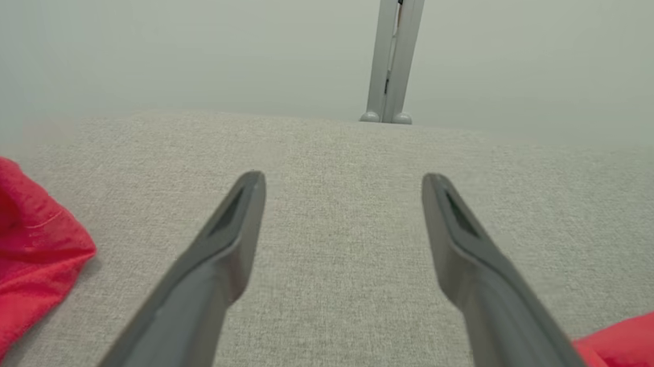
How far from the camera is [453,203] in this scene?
0.093 m

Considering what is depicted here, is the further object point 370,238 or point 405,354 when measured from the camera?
point 370,238

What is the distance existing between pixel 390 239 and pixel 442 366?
9.5 centimetres

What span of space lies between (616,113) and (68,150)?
3.242 feet

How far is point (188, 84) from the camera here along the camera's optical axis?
760 mm

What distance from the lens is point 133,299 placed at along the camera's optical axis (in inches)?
9.22

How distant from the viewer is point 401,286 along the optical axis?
0.253 metres

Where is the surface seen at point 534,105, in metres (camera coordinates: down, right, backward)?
(-0.164, 0.436, -0.807)

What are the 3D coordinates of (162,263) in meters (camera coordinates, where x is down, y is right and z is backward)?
(0.052, -0.107, -0.258)

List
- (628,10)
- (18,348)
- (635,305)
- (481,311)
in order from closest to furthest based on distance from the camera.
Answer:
(481,311)
(18,348)
(635,305)
(628,10)

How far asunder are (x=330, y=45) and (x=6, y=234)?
61.2cm

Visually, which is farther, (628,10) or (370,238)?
(628,10)

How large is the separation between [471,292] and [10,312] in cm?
23.5

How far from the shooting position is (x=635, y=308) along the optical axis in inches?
9.85

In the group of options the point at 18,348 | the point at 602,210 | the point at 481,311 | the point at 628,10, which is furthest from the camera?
the point at 628,10

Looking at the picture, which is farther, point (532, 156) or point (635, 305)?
point (532, 156)

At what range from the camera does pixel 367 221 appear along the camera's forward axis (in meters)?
0.301

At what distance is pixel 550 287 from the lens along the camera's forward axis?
0.260 m

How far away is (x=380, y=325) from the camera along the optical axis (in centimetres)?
23.0

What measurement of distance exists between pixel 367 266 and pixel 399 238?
0.126 ft

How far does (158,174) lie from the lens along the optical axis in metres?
0.338

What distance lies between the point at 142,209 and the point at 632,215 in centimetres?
40.7

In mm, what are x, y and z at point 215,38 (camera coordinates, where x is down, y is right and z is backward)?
(-270, -205, -712)
